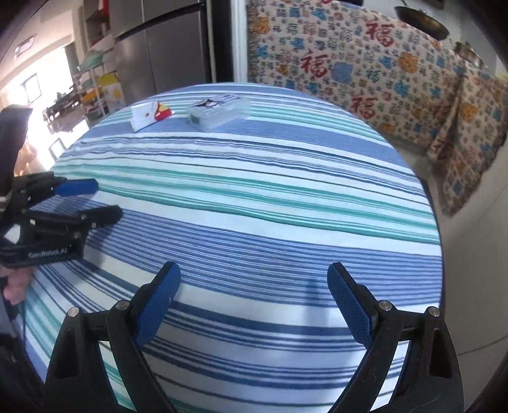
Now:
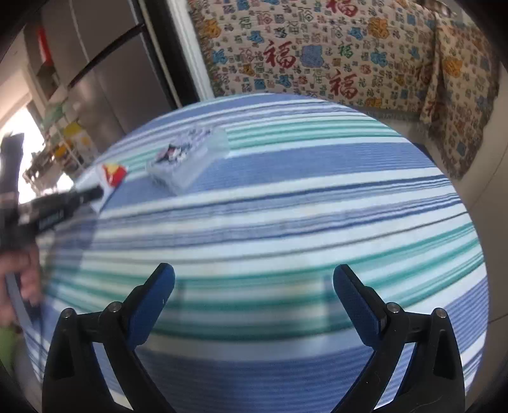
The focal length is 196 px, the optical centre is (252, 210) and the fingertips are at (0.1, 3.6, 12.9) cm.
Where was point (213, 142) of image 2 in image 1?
[240, 104]
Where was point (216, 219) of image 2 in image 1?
[228, 148]
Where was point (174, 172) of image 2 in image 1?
[208, 113]
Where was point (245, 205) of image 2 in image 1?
[250, 144]
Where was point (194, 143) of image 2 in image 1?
[226, 101]
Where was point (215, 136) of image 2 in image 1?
[243, 101]
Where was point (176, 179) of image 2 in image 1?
[206, 121]
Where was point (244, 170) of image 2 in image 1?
[256, 128]
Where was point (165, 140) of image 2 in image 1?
[201, 98]
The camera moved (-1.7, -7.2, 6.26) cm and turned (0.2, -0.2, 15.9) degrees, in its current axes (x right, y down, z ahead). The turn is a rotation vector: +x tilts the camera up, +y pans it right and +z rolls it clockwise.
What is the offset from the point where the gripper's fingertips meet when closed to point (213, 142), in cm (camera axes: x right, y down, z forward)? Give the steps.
In image 1: (240, 104)
Lens distortion: too large to triangulate
Estimated depth ≈ 19.6 cm
Right of the camera ≈ -4.1 cm
Down from the camera ≈ -7.2 cm
From the fingertips = (right, down, depth) − fingertips = (-4.1, -7.2, 19.6) − (0.1, 3.6, 12.9) = (-4.2, -10.8, 6.7) cm
If I closed now, would that point be between the fingertips? no
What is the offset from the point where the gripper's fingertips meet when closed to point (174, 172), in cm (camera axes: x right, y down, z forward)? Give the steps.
In image 1: (208, 113)
Lens distortion: too large to triangulate
Estimated depth ≈ 17.1 cm
Right of the camera ≈ -7.3 cm
Down from the camera ≈ -3.5 cm
From the fingertips = (right, down, depth) − fingertips = (-7.3, -3.5, 17.1) − (0.1, 3.6, 12.9) = (-7.4, -7.1, 4.2) cm
If I closed now, would that point be between the fingertips? no
